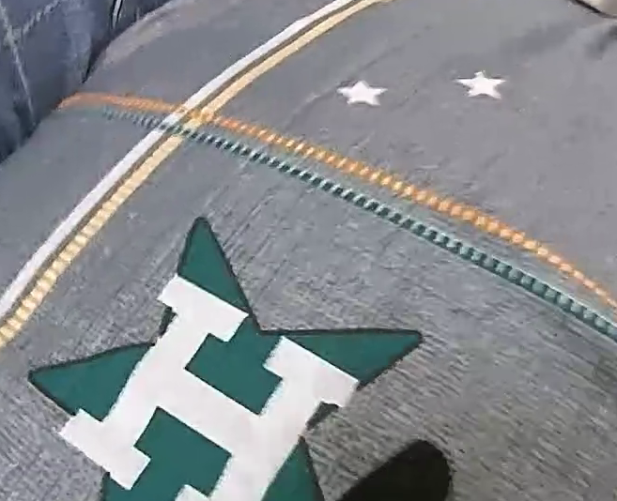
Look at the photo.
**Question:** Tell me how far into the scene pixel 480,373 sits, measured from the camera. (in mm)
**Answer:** Approximately 152 millimetres

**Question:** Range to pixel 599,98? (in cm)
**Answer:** Approximately 23.0 centimetres

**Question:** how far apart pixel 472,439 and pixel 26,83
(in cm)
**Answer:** Approximately 23.7 centimetres

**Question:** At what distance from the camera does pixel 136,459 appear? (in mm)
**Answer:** Approximately 138 millimetres

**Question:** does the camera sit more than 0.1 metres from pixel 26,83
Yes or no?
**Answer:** Yes

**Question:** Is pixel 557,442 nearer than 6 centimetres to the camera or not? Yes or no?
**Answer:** No

